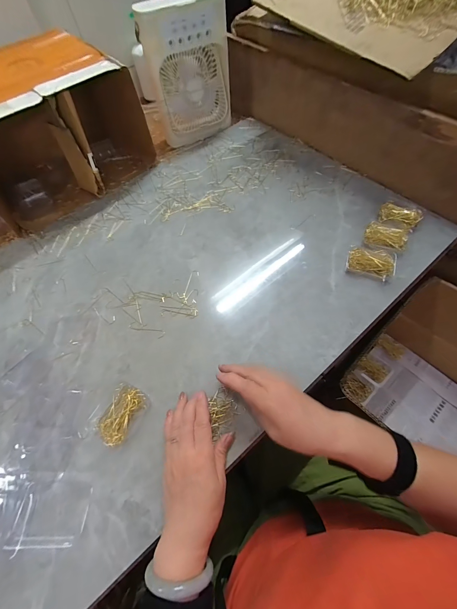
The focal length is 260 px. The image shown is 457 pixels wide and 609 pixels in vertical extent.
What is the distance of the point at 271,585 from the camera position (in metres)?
0.259

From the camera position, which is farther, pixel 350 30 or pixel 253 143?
pixel 253 143

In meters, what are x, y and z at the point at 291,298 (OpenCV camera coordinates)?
(0.108, -0.011, 0.445)

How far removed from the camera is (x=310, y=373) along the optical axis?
38.0 centimetres

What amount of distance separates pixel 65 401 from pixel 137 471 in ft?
0.494

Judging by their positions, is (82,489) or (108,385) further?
(108,385)

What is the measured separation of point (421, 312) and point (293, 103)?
59.3 centimetres

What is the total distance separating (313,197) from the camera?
1.876 feet

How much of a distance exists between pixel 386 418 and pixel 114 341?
0.654 m

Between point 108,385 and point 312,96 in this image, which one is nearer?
point 108,385

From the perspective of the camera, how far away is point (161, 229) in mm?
542

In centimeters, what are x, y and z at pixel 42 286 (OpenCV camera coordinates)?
(-35.2, -3.5, 49.0)

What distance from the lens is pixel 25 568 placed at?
0.294m

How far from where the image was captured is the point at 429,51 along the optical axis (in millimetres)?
419

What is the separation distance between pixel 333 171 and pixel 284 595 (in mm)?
719

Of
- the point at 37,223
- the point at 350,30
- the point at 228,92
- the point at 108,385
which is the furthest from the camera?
the point at 228,92

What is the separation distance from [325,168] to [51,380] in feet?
2.317

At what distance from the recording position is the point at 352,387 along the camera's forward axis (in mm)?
667

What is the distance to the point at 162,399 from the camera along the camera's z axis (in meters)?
0.376

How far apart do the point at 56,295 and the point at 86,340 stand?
12.3 cm

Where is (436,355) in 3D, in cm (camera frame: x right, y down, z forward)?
(54.0, 13.4, 67.3)

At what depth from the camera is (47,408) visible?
379 mm

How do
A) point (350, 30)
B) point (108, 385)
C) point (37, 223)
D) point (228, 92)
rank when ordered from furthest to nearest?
1. point (228, 92)
2. point (37, 223)
3. point (350, 30)
4. point (108, 385)
